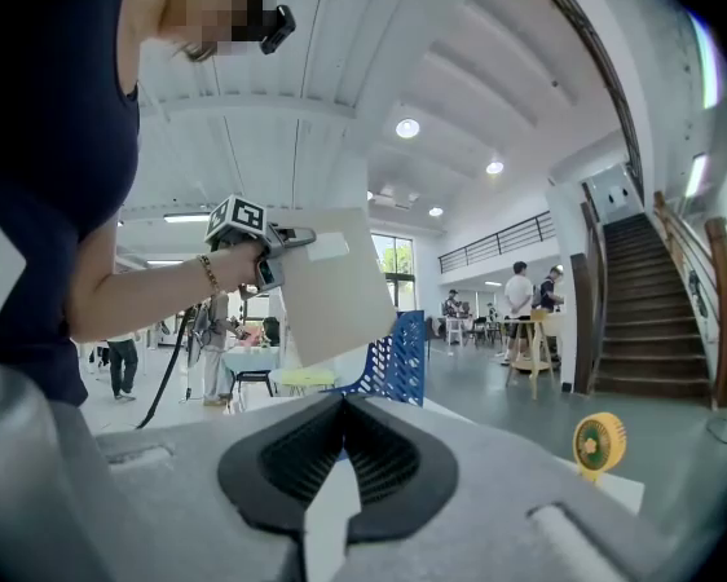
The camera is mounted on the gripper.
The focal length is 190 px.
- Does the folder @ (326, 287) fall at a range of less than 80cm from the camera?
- yes
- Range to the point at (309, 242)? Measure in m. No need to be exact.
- I'd estimate 0.38m.
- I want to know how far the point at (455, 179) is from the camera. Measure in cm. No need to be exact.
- 622cm or so.
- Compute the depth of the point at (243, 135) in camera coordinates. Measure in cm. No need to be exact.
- It's about 148cm away.
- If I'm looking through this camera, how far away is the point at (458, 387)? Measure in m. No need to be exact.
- The point at (458, 387) sits about 2.13m away.
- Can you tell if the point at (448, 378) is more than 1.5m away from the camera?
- yes
